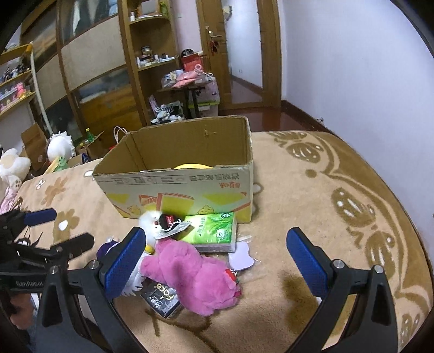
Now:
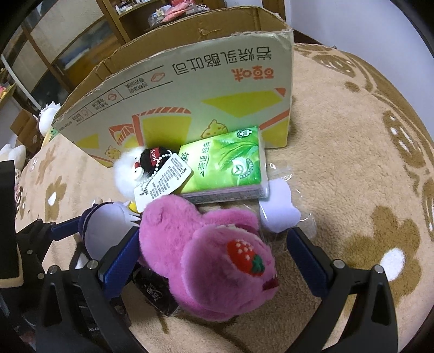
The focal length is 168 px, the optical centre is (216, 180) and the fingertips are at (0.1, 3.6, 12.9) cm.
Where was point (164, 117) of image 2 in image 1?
[178, 198]
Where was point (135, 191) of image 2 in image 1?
[154, 239]
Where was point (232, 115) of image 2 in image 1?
[217, 204]
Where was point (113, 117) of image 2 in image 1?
[145, 190]
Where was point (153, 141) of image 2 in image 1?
[167, 209]
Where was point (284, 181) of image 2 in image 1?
[245, 243]
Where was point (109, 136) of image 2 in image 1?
[137, 199]
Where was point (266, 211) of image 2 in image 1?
[232, 258]
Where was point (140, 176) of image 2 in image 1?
[159, 230]
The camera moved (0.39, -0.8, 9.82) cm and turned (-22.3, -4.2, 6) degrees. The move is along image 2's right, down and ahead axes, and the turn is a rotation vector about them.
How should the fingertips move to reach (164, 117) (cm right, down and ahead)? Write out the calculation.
Same point in image 1: (178, 198)
Lens distortion: too large to triangulate
Depth ≈ 12.0 cm
Right of the camera ≈ -4.1 cm
Down from the camera ≈ -4.9 cm
Offset = (right, down, depth) - fingertips = (-4.1, -4.9, 12.0) - (0.1, 3.6, 12.9) = (-4.2, -8.5, -0.9) cm
Is that point where the fingertips would close? no
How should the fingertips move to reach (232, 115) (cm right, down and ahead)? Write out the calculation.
Same point in image 1: (217, 204)
Lens distortion: too large to triangulate
Depth ≈ 11.7 cm
Right of the camera ≈ 1.2 cm
Down from the camera ≈ -4.8 cm
Offset = (right, down, depth) - fingertips = (1.2, -4.8, 11.7) - (0.1, 3.6, 12.9) = (1.1, -8.4, -1.2) cm
Is that point where the fingertips would close? no
